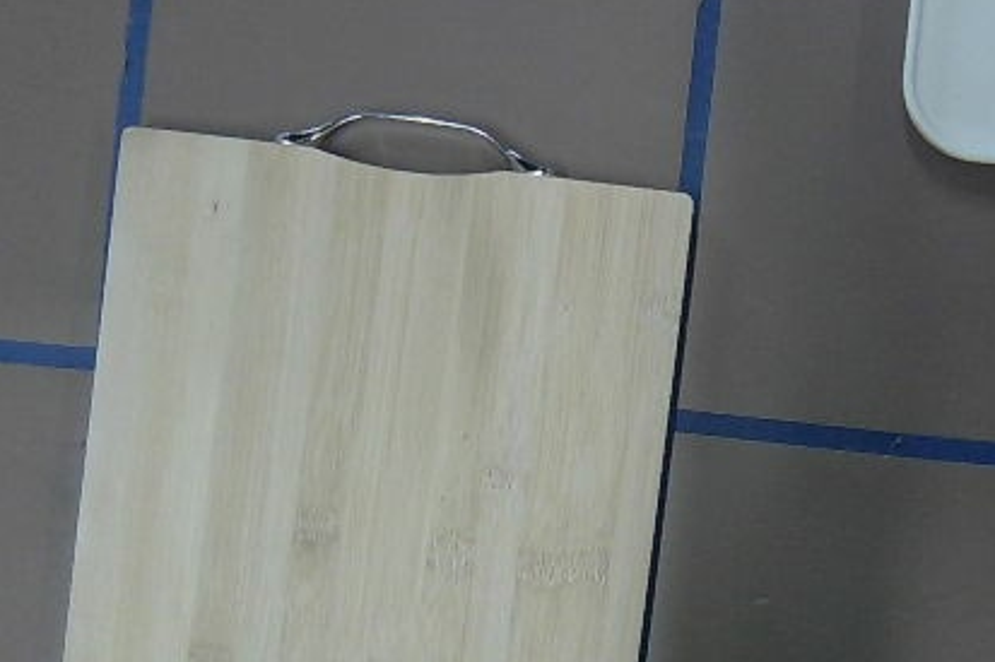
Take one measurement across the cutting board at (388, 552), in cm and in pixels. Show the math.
Real span ≈ 24.1 cm
Edge pixels: (81, 515), (643, 583)
Span in the image = √((643 - 81)² + (583 - 515)²) = 566 px
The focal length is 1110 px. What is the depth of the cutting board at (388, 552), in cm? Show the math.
Distance = focal length × real span / span in the image = 1110 × 24.1 / 566 = 47.3 cm
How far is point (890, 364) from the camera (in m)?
0.476
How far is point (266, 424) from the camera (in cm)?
47.2
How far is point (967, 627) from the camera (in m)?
0.478
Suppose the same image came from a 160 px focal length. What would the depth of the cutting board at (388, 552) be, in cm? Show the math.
Distance = focal length × real span / span in the image = 160 × 24.1 / 566 = 6.8 cm
